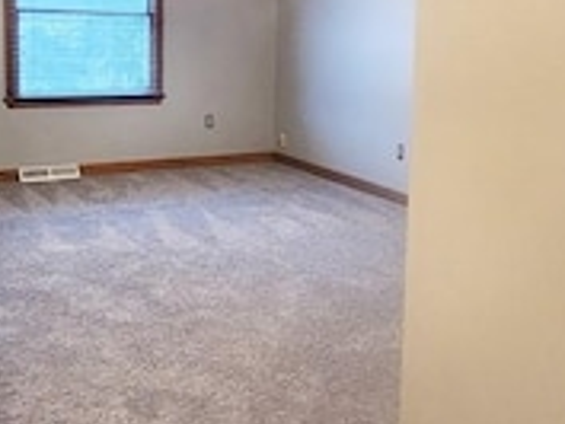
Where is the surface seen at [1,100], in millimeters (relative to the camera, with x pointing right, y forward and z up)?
(-2022, 6852, 834)

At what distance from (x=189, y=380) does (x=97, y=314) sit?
2.80 ft

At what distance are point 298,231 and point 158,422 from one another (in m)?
2.59

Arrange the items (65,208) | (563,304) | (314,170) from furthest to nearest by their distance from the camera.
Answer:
(314,170), (65,208), (563,304)

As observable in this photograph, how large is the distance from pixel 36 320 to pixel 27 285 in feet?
1.67

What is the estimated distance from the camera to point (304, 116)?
7.56 m

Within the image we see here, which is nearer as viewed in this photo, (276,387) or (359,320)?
(276,387)

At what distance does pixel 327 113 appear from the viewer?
7.24m

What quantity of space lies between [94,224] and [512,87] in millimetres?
4442

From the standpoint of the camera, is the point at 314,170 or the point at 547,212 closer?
the point at 547,212

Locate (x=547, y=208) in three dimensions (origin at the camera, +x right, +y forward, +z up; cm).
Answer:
(45, 149, 1)

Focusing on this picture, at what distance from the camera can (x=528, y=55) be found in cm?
148

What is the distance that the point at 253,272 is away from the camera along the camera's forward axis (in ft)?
15.5

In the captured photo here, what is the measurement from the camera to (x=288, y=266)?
4.85 m

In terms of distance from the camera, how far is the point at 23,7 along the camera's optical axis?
22.1ft

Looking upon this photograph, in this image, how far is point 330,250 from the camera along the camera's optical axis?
517cm

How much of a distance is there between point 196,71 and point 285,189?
1.41 m

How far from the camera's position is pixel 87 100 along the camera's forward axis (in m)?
7.13

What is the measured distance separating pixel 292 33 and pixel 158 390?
4.79 metres

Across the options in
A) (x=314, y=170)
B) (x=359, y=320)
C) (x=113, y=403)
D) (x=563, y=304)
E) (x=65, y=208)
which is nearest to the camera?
(x=563, y=304)

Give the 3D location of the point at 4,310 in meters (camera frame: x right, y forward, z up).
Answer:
(-1.19, 4.16, -0.42)

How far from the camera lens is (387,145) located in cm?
654
